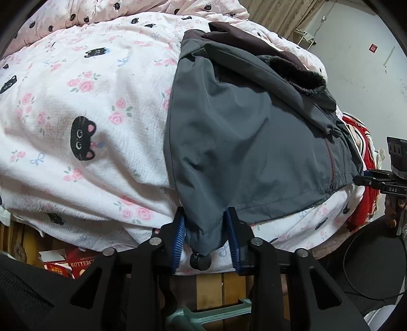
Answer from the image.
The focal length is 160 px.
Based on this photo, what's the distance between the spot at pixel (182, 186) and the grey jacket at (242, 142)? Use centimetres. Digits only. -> 4.9
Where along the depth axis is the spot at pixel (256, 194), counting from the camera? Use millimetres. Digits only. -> 123
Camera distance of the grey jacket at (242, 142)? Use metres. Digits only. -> 0.102
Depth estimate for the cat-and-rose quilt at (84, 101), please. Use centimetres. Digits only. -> 7.9
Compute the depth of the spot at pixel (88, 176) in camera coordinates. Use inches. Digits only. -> 3.3
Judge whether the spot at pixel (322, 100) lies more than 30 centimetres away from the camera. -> No
